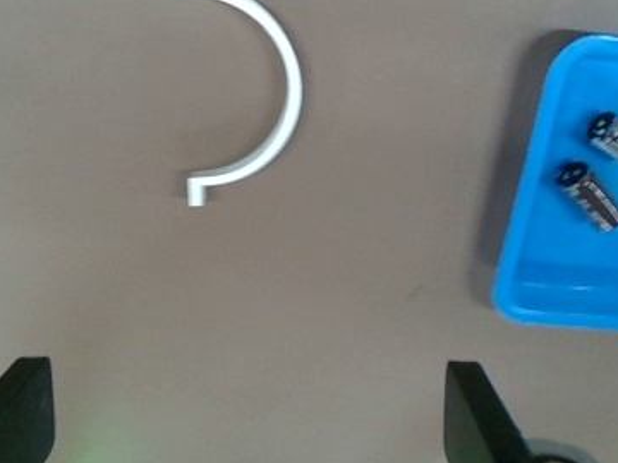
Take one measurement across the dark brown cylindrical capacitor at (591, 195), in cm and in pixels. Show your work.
Physical span ≈ 6.8 cm
Edges: (565, 165), (616, 225)
Span in pixels = √((616 − 565)² + (225 − 165)²) = 79 px
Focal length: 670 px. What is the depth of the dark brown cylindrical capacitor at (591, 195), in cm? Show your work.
Distance from the camera = focal length × physical span ÷ span in pixels = 670 × 6.8 ÷ 79 = 57.7 cm
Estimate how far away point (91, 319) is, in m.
0.612
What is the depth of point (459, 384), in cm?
13.8
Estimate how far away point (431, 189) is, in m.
0.583
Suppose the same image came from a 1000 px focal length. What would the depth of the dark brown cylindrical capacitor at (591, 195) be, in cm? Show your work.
Distance from the camera = focal length × physical span ÷ span in pixels = 1000 × 6.8 ÷ 79 = 86.1 cm
